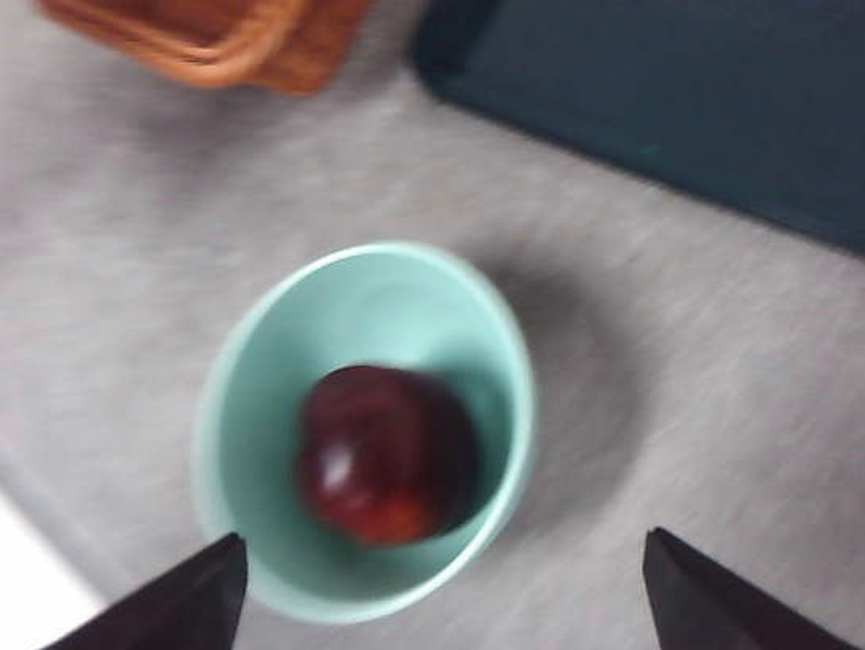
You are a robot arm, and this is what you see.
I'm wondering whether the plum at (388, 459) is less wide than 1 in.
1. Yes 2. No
2.
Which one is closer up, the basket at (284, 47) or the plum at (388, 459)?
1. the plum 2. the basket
1.
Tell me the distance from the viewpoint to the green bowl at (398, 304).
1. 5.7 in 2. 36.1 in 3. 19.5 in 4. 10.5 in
4.
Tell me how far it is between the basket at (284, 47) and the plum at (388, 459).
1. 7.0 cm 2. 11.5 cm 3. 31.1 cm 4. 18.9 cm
4.
